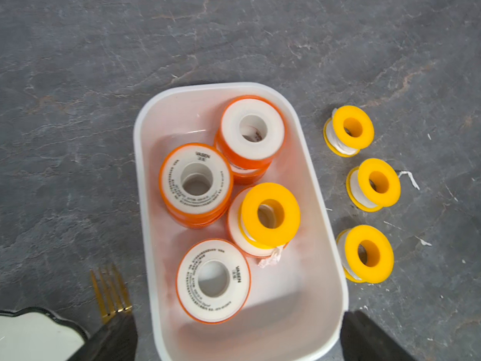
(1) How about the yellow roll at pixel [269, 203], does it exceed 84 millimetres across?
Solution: nope
